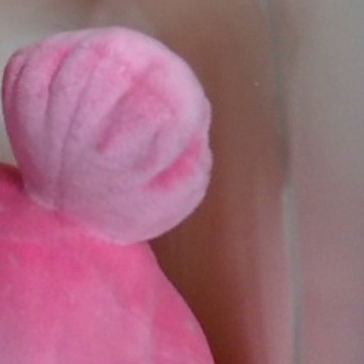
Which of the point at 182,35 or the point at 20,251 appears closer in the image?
the point at 20,251

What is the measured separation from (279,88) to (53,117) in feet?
0.227

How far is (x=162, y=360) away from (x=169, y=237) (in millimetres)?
114

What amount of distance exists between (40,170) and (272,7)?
0.083m

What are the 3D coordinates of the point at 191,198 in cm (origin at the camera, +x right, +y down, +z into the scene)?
(0.2, 0.4, 16.7)

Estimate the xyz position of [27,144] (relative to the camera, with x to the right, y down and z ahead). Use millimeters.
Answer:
(-40, -10, 159)

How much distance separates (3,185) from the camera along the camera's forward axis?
0.549 ft

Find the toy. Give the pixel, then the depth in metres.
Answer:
(12,353), 0.138 metres

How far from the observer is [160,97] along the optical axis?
15.7 cm

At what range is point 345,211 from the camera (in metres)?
0.166

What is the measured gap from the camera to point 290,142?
0.186 m

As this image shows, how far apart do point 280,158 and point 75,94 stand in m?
0.067

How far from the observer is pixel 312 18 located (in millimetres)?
173

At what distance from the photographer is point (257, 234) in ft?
0.669

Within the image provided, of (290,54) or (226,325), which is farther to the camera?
(226,325)

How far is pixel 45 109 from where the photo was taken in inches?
6.09

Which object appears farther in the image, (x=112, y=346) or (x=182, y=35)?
(x=182, y=35)

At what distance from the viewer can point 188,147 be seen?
16.1cm
